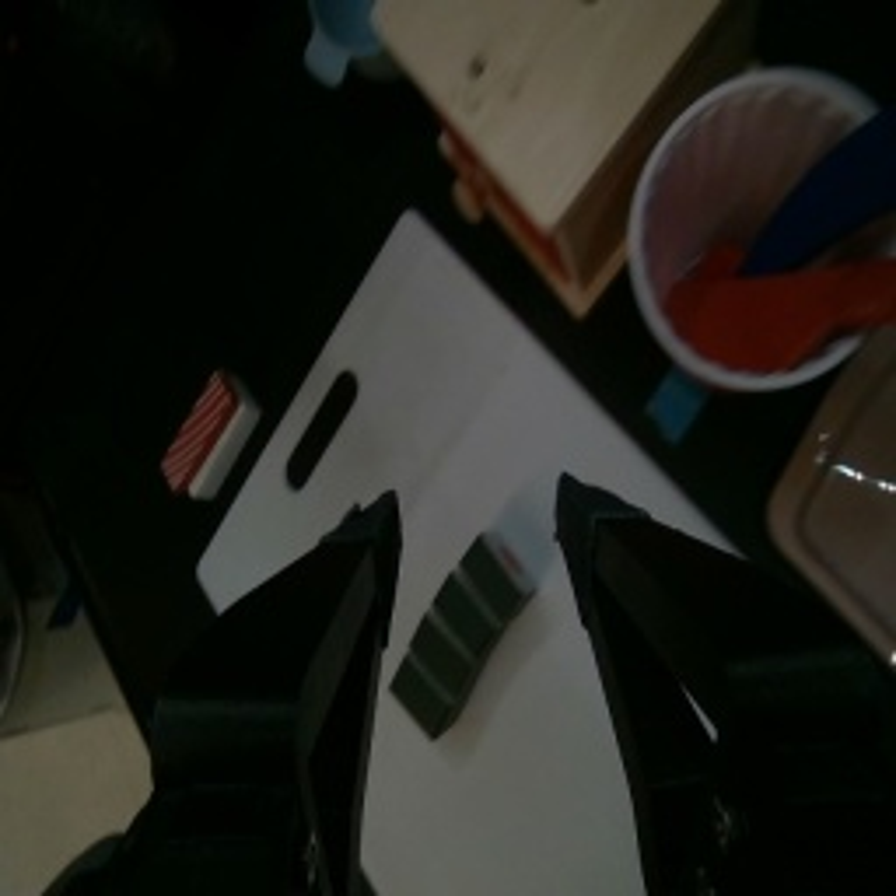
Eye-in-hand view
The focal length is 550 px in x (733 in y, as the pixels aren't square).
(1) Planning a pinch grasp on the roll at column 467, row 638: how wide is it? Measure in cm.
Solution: 4.1 centimetres
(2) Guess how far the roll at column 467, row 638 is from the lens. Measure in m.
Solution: 0.306 metres
